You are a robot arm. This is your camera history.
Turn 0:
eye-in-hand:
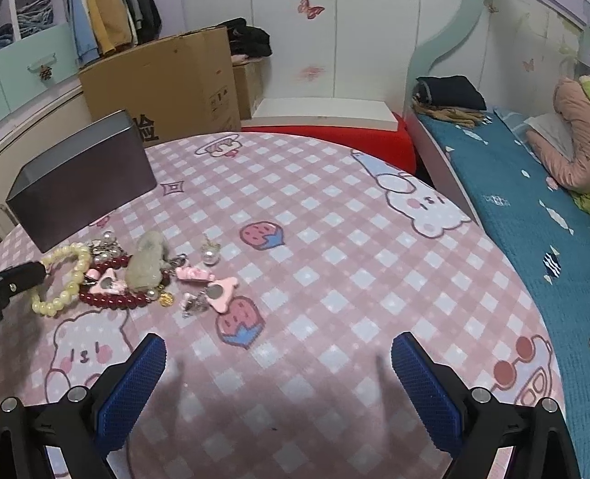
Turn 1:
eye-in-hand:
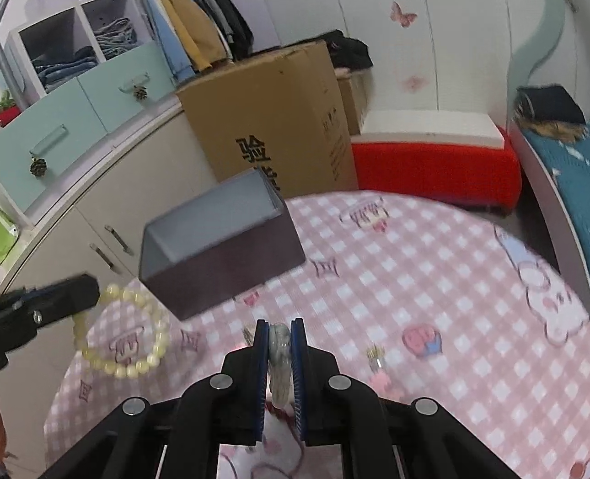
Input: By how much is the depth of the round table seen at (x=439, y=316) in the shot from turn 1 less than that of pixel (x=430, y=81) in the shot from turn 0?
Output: 83.6 centimeters
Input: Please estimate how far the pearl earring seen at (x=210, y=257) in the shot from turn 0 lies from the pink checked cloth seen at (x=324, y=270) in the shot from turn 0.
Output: 7.4 centimeters
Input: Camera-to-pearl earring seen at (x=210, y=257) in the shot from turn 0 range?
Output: 17.9 centimeters
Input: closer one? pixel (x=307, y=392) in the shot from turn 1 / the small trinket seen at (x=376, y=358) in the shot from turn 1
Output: pixel (x=307, y=392) in the shot from turn 1
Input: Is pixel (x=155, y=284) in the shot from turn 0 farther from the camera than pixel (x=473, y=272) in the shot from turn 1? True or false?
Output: false
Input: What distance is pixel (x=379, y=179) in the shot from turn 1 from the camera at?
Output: 119.8 centimeters
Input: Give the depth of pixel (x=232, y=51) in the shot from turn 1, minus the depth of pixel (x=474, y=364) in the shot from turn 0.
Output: 95.2 centimeters
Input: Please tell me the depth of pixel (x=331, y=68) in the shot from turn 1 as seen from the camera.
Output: 86.2 centimeters
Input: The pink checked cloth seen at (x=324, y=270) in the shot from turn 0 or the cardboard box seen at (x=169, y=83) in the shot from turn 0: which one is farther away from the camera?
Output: the cardboard box
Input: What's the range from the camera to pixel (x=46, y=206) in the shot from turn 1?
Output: 56.8 centimeters
